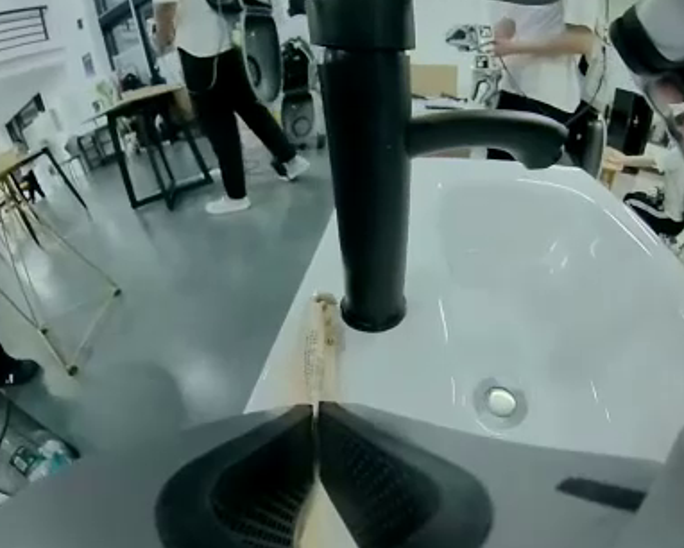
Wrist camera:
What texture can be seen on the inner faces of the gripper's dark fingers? They have a pattern of small ridges or slots.
Relative to the camera, is the spot at column 88, row 231 farther off than the spot at column 314, row 113? no
In this image, which is closer: the spot at column 158, row 418 or the black faucet at column 371, row 149? black faucet at column 371, row 149
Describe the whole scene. A gripper with dark fingers is at the bottom of the view, holding a thin pale item beside a white sink with a black faucet. Behind it is a bright room with a grey floor, where people in white tops and dark trousers are standing near tables and equipment.
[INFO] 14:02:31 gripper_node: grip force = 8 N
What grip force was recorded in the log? The recorded grip force was 8 N.
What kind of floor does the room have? A smooth grey floor
